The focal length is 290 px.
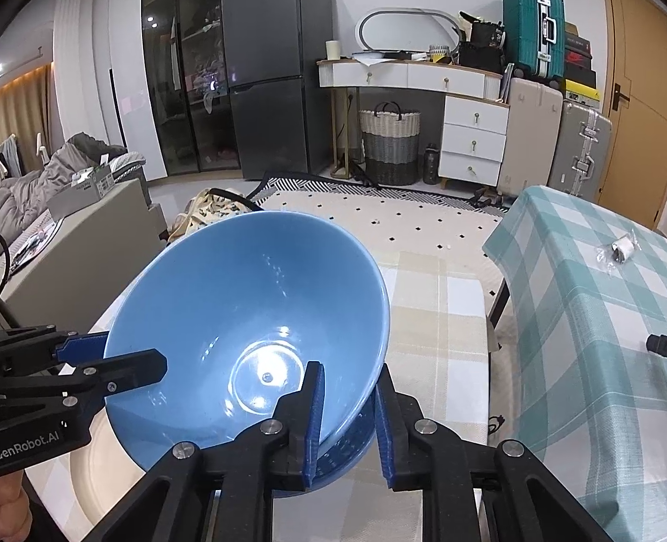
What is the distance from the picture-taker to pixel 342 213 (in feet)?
4.34

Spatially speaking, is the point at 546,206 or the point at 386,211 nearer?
the point at 546,206

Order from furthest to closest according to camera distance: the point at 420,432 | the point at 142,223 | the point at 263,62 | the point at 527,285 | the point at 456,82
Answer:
1. the point at 263,62
2. the point at 456,82
3. the point at 142,223
4. the point at 527,285
5. the point at 420,432

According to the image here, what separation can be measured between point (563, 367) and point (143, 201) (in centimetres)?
85.0

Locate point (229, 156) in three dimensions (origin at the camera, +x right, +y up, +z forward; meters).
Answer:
(-0.730, 0.818, 1.831)

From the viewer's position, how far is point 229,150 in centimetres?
180.4

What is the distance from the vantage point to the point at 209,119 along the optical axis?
65.36 inches

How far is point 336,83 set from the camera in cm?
130.0

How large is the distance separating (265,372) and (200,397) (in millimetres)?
50

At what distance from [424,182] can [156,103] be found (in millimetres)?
2026

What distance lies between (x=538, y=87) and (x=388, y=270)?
4.584 feet

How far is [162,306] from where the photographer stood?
0.560 feet

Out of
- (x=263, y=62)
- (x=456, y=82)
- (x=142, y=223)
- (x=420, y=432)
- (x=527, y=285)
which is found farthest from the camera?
(x=263, y=62)

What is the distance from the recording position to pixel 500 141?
3.974ft

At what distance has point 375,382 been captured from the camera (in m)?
0.10

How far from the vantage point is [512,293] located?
49.2 cm

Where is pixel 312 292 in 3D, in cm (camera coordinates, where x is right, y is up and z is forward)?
(-1.4, -1.4, 19.1)

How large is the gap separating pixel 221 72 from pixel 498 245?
1846 millimetres

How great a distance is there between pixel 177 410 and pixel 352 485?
6.22 inches

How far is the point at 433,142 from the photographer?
153.2 centimetres

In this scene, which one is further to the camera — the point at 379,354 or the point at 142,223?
the point at 142,223

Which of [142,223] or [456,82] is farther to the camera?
[456,82]

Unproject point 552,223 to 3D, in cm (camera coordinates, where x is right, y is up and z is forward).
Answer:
(35.5, 8.9, 37.2)
